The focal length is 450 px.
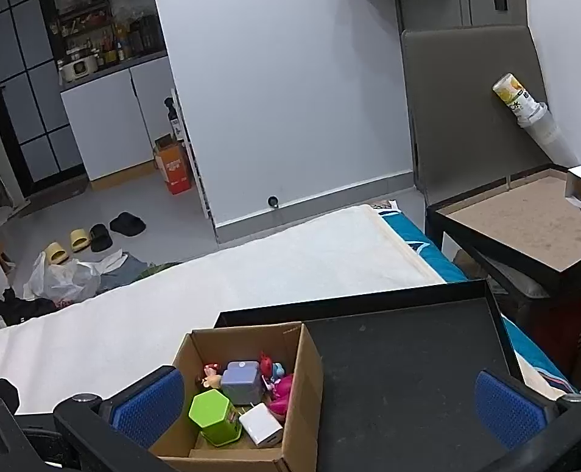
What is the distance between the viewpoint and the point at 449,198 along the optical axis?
2.981 ft

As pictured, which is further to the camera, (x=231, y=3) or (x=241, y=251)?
(x=231, y=3)

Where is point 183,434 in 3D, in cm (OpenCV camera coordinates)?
(-12.5, 22.3, 47.2)

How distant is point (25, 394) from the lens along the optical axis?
0.657m

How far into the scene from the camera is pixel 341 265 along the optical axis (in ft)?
2.586

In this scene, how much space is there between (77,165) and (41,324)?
269.4 centimetres

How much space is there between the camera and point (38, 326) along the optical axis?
0.830 m

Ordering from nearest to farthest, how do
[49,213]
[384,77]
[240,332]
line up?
[240,332] → [384,77] → [49,213]

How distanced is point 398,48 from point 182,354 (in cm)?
162.7

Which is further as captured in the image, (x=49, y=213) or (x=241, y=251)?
(x=49, y=213)

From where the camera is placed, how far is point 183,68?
159.9 centimetres

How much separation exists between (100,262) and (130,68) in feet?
4.381

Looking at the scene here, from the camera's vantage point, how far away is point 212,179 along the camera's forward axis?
182.3 centimetres

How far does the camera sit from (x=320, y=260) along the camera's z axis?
0.814 meters

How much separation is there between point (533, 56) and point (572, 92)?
13.9cm

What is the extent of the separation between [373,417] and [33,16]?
3.446 meters

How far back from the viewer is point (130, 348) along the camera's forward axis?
0.713m

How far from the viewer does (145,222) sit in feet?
7.347

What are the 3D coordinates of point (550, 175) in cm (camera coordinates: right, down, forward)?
(63.2, -15.8, 97.5)

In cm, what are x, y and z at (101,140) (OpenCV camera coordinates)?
(-122.2, -61.9, 270.9)

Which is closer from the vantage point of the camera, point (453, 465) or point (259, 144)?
point (453, 465)

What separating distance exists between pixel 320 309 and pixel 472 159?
1.879 feet

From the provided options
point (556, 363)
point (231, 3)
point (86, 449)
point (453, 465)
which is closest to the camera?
point (86, 449)
